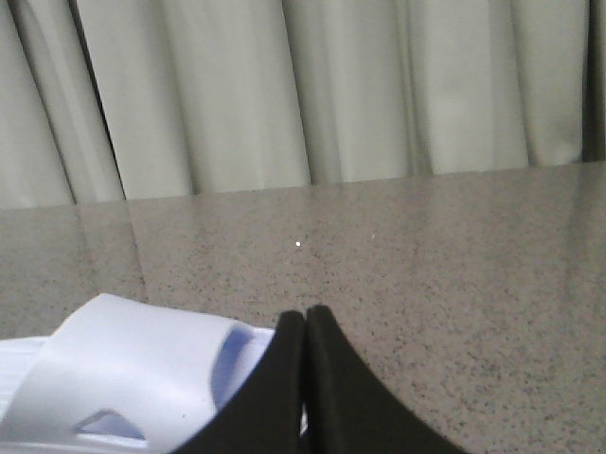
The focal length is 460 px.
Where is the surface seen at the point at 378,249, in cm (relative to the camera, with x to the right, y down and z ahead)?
(6.5, 2.9, 41.7)

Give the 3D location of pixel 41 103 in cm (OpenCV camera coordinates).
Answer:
(-35.9, -15.4, 63.3)

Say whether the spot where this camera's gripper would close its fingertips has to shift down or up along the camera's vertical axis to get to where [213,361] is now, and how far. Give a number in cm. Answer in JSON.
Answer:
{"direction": "down", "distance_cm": 3.6}

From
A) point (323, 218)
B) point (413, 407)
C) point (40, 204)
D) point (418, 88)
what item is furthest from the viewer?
point (40, 204)

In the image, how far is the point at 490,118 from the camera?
0.602 m

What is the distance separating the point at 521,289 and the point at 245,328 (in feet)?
0.648

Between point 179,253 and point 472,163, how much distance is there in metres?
0.401

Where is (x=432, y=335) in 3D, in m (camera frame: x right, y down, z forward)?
(0.078, 0.073, 0.289)

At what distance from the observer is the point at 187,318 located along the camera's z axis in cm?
25.5

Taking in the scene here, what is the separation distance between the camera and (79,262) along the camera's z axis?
0.458 m

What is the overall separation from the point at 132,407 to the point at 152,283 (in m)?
0.211

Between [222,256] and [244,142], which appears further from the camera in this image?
[244,142]

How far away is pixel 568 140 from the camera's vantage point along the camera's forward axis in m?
0.621

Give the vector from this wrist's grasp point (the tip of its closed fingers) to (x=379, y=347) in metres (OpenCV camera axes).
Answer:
(0.043, 0.047, 0.164)

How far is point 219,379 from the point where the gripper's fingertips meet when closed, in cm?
11.8

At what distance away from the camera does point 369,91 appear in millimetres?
597

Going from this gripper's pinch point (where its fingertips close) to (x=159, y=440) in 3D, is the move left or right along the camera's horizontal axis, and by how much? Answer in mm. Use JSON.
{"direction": "left", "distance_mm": 61}

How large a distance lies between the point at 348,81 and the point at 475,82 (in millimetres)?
160

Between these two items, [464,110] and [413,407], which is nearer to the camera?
[413,407]

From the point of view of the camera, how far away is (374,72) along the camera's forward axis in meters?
0.590

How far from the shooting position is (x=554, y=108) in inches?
23.85

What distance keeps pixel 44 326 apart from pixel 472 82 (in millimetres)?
534

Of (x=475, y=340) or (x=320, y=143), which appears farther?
(x=320, y=143)

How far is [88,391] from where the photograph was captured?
0.200 meters

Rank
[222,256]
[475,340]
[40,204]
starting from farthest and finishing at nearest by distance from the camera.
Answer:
[40,204] → [222,256] → [475,340]

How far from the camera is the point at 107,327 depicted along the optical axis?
0.755 ft

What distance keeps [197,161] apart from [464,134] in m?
0.368
